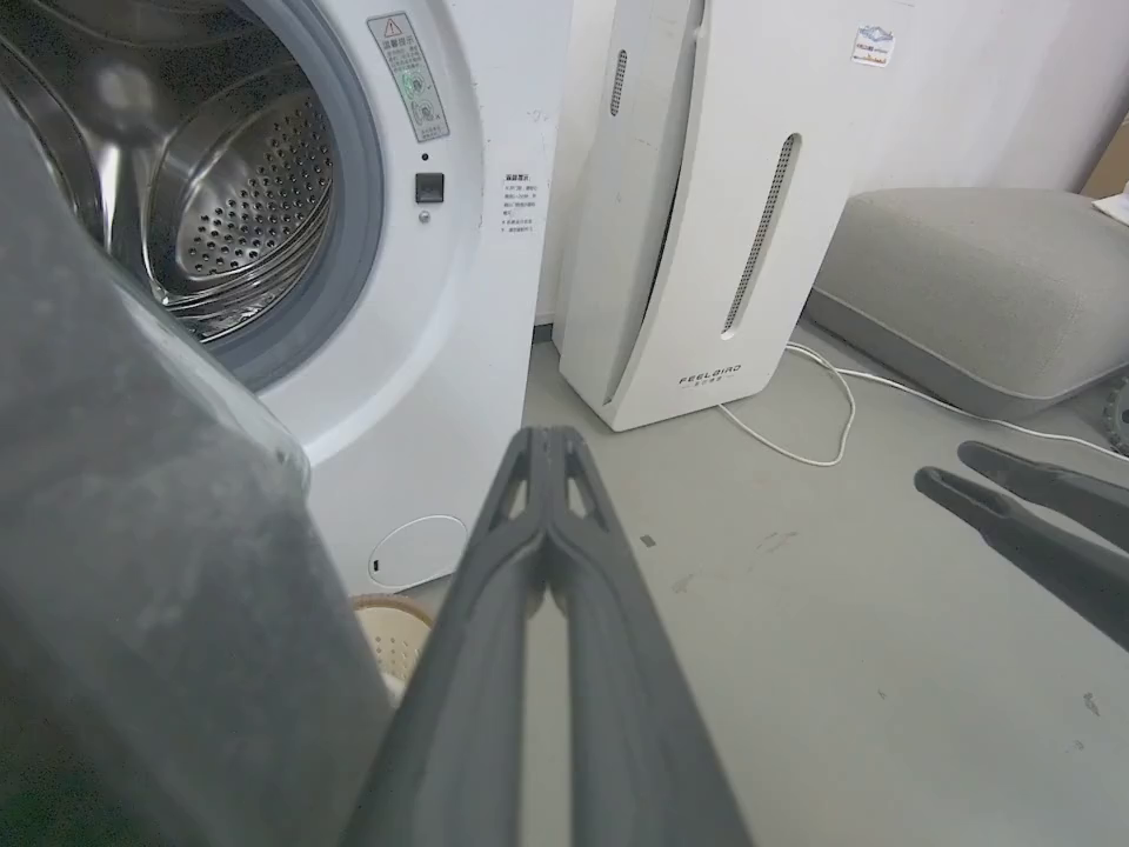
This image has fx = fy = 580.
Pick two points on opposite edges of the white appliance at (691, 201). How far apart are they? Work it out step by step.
Real size ≈ 40.2 cm
Opposite edges: (582, 178), (833, 231)
Size in the image = √((833 - 582)² + (231 - 178)²) = 257 px
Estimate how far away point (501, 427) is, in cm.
59.2
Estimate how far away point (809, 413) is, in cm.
113.8
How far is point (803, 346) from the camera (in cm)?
128.8
